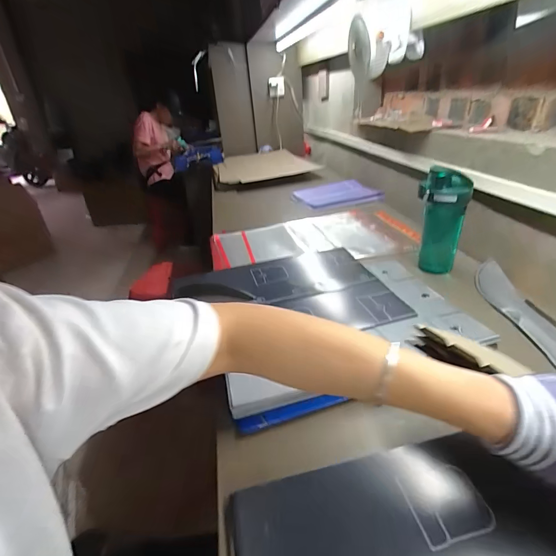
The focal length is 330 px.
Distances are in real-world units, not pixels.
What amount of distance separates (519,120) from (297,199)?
790 millimetres

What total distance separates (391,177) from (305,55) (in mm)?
868

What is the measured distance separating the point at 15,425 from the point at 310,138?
7.981 feet

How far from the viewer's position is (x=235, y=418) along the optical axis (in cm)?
42.3

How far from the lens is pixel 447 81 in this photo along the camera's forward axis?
107.3 cm

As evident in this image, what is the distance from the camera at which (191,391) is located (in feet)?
1.76

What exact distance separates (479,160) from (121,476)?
1.03 metres

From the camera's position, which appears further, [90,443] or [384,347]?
[90,443]

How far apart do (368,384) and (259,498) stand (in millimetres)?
170

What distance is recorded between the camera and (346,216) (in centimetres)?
112.5

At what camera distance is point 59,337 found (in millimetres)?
207

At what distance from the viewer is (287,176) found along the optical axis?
1.59m

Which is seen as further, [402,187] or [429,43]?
[402,187]

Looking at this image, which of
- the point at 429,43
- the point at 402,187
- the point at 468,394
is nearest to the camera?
the point at 468,394

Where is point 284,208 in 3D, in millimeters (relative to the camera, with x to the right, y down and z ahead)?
(28, -315, 1504)

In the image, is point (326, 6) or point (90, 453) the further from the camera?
point (326, 6)

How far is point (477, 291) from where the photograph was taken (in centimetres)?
67.5

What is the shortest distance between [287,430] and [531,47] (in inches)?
37.90

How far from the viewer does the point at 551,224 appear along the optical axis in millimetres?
640

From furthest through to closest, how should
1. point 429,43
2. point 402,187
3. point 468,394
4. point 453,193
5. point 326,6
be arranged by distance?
point 402,187, point 326,6, point 429,43, point 453,193, point 468,394

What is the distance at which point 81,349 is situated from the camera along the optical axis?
8.48 inches

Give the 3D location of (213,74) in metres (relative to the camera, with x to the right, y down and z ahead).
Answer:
(-0.488, -1.539, 2.510)

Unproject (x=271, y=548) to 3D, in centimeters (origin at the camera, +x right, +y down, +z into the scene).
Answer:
(-0.6, 24.4, 30.0)
